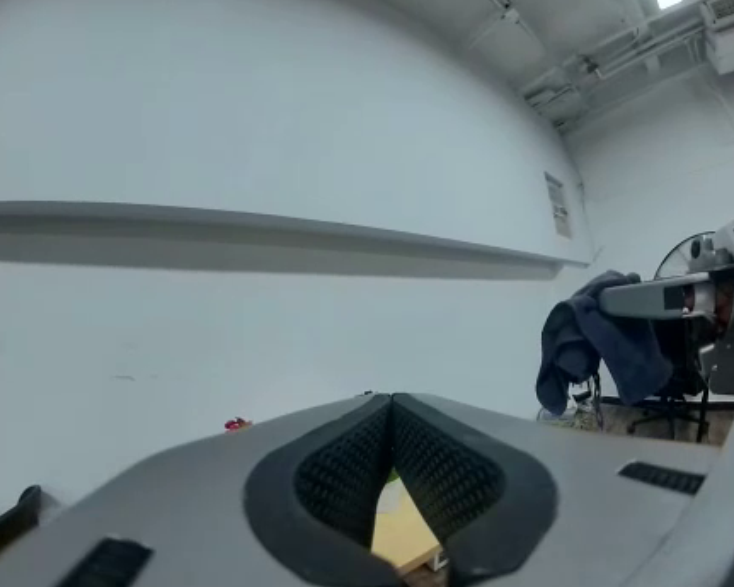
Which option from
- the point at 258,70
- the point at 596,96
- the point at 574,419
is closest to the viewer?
the point at 258,70

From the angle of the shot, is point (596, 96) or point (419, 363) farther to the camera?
point (596, 96)

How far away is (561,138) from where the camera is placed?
2200mm

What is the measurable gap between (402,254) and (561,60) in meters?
2.42

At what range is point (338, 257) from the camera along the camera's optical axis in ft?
3.29

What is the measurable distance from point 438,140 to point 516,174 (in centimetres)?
75.9

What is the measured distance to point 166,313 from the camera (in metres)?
0.72

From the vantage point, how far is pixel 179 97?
0.60 metres

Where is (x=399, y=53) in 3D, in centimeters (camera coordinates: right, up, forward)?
(15.5, 132.7, 106.8)

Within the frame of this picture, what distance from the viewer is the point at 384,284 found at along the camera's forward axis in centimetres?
109.5

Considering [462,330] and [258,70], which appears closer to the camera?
[258,70]

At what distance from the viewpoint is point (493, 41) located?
1349mm

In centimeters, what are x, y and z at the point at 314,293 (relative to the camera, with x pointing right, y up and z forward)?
(-19.6, -0.1, 95.1)

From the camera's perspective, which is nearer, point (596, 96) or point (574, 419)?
point (574, 419)

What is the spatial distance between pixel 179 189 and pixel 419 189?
0.88 meters

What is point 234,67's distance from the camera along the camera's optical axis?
67.9 centimetres

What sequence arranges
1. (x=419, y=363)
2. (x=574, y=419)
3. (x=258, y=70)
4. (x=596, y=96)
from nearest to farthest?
(x=258, y=70), (x=419, y=363), (x=574, y=419), (x=596, y=96)

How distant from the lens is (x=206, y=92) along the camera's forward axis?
0.64 m

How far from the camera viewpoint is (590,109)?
1846 millimetres

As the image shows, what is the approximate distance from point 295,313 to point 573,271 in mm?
2513

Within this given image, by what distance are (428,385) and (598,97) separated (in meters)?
3.33

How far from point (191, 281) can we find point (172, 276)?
0.209ft

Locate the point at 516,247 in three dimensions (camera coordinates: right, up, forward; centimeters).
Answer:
(88.5, 26.3, 135.3)
